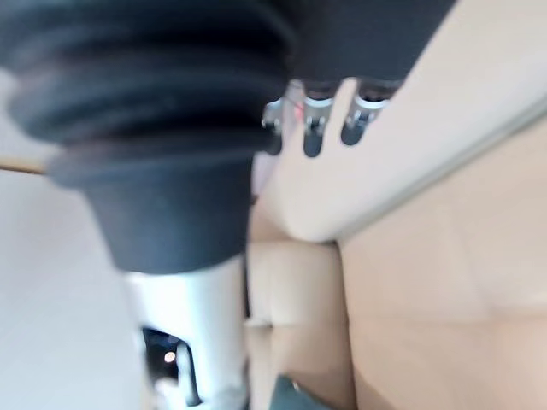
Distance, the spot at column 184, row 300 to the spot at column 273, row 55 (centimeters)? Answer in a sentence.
The 3D distance between the spot at column 184, row 300 and the spot at column 273, row 55 comes to 9.6cm.

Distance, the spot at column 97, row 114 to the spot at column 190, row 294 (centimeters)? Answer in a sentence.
The 3D distance between the spot at column 97, row 114 and the spot at column 190, row 294 comes to 7.3cm.

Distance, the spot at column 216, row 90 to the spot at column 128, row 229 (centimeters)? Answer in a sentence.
The 3D distance between the spot at column 216, row 90 and the spot at column 128, row 229 comes to 5.4cm.

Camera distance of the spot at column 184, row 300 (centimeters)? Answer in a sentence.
The range from the camera to the spot at column 184, row 300 is 10.9cm.

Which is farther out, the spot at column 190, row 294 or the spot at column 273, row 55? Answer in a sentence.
Comparing the spot at column 190, row 294 with the spot at column 273, row 55, the object at greater depth is the spot at column 190, row 294.

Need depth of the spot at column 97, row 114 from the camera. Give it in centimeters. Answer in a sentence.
Along the camera's viewing axis, the spot at column 97, row 114 is 6.6cm out.

